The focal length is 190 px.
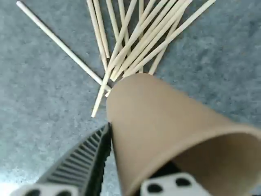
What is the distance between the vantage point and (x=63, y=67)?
0.23 meters

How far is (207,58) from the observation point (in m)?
0.20

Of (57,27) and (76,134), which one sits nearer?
(57,27)

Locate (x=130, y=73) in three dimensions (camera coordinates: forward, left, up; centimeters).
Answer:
(20.4, -0.4, 2.5)

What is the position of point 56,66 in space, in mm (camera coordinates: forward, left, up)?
(228, 86, 37)

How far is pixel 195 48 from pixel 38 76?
18.9cm

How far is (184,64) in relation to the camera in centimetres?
19.9

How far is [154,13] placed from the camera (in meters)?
0.18

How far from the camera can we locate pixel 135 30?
0.621ft

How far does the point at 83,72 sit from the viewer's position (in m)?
0.22

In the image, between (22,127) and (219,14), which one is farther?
(22,127)

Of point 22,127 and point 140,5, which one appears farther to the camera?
point 22,127

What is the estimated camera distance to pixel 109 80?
0.22m

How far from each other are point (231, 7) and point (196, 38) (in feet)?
0.14

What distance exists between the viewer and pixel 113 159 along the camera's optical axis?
0.26 m

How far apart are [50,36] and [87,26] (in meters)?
0.04

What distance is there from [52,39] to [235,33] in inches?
7.68

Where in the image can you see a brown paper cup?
(163,130)
